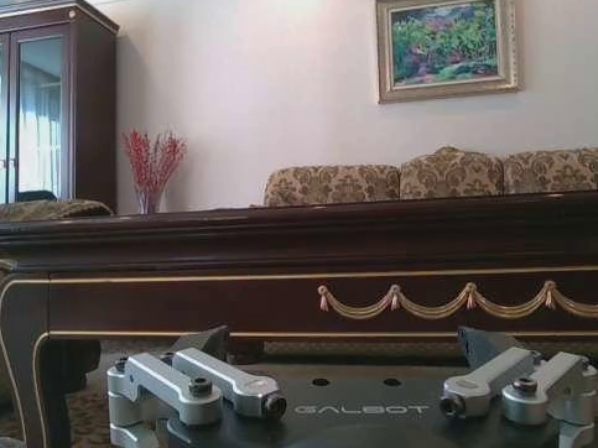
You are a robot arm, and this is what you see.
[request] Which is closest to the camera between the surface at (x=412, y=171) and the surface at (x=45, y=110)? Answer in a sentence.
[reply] The closer one is the surface at (x=412, y=171).
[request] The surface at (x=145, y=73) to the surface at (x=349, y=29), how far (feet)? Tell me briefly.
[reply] approx 4.6 feet
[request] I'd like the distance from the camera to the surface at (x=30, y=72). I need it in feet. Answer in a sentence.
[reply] The depth is 10.1 feet.
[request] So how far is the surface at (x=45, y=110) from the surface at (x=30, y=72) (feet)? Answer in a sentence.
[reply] I get 0.9 feet.
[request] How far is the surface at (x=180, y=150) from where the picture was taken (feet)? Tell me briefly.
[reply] 10.4 feet from the camera.
